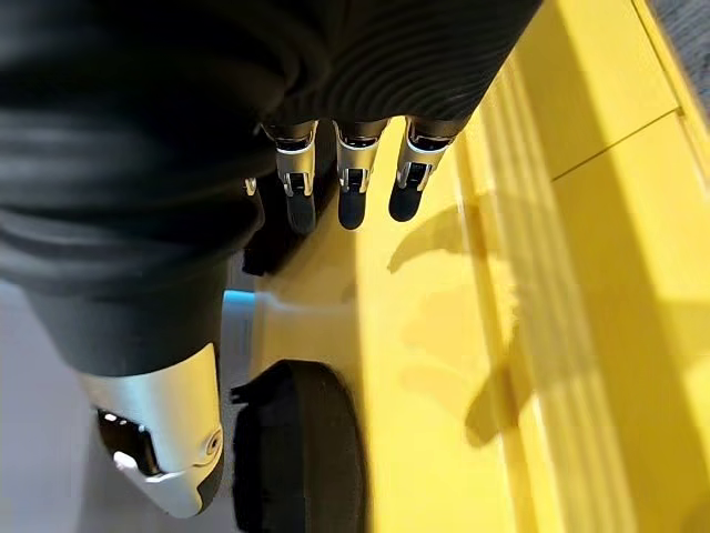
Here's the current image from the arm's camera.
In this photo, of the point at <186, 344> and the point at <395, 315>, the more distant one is the point at <395, 315>.
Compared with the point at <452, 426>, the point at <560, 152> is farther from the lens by 185mm.
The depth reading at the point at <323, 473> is 269mm.
